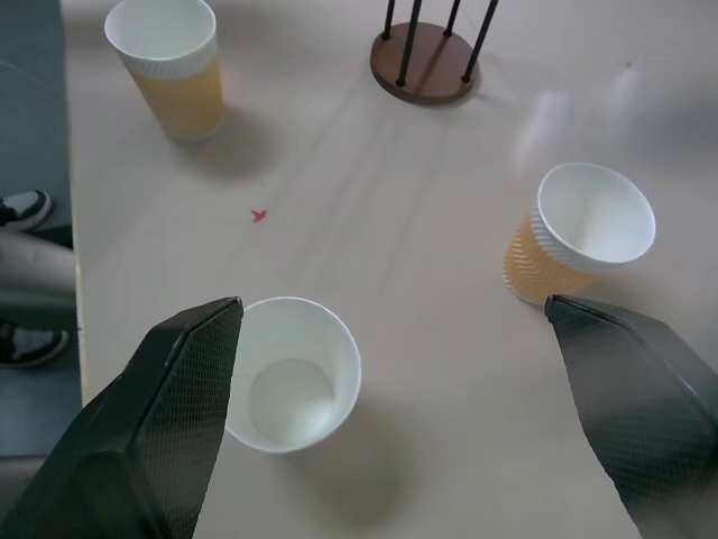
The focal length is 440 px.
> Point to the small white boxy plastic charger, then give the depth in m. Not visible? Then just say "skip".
skip
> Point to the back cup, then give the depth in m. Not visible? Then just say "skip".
x=585, y=229, 0.302 m
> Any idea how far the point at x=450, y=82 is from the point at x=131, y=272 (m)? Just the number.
0.319
